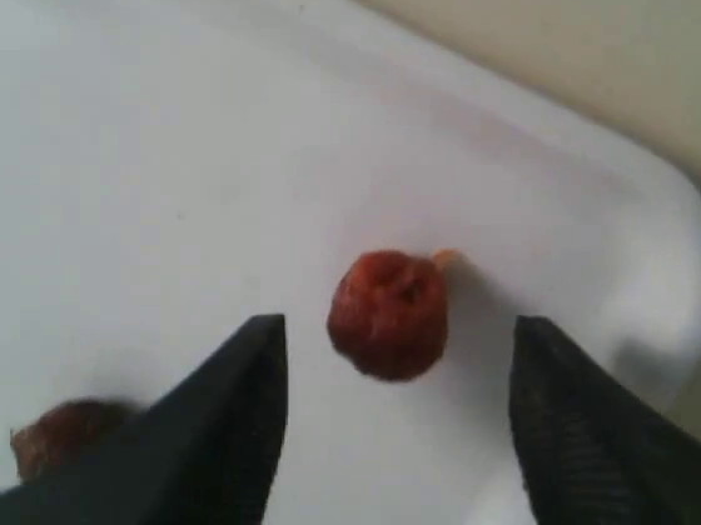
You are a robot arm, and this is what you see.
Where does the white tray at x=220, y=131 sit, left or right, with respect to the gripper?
left
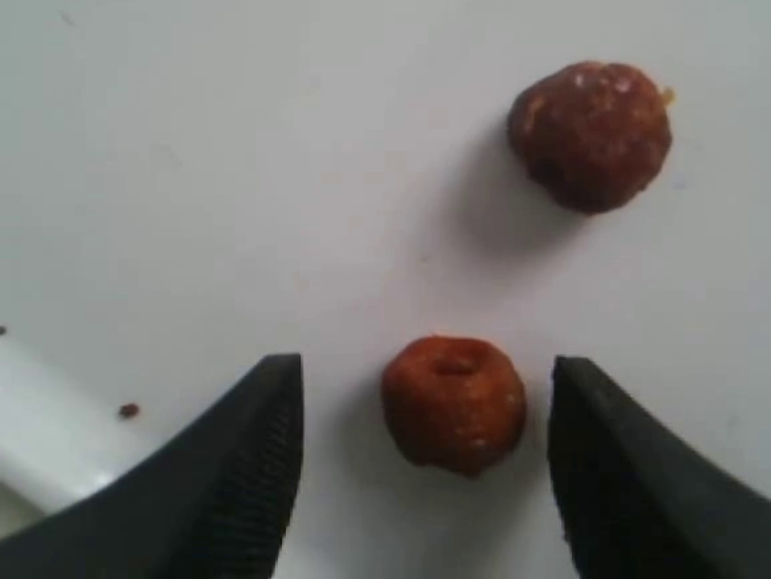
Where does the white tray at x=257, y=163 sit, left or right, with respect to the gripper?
left
